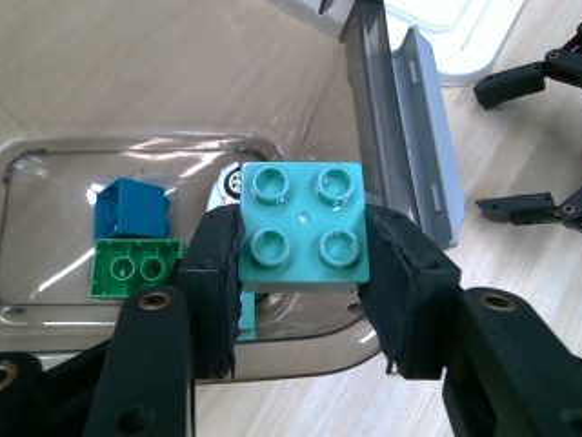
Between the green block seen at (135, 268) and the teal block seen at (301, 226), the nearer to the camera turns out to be the teal block.
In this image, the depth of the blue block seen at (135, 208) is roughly 21.4 cm.
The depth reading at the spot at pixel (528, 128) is 29.7 cm.
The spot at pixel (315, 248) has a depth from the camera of 9.9 cm.
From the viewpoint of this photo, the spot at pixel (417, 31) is 16.0 cm away.
